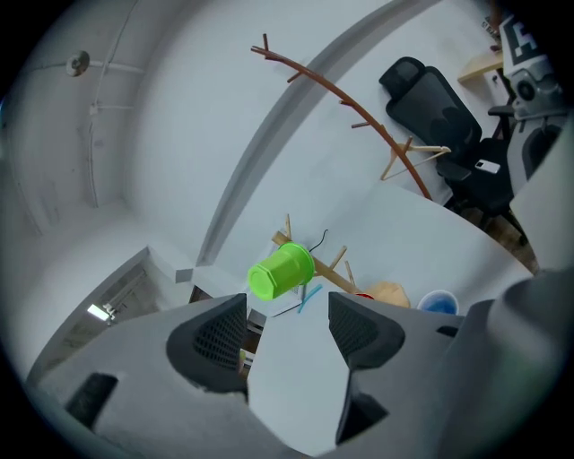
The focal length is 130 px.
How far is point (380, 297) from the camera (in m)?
0.291
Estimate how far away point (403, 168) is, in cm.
62.6
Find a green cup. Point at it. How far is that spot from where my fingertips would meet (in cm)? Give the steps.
Where the fingertips would meet: pixel (295, 288), depth ~ 11.0 cm
Green cup: pixel (290, 266), depth ~ 16.4 cm
Ahead = object depth - fingertip depth = 16.4 - 11.0 = 5.4 cm
Right of the fingertips ~ -0.3 cm
Down from the fingertips ~ -0.3 cm
Distance = sqrt(ahead**2 + right**2 + down**2) = sqrt(5.4**2 + (-0.3)**2 + (-0.3)**2) = 5.4 cm
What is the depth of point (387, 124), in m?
0.600
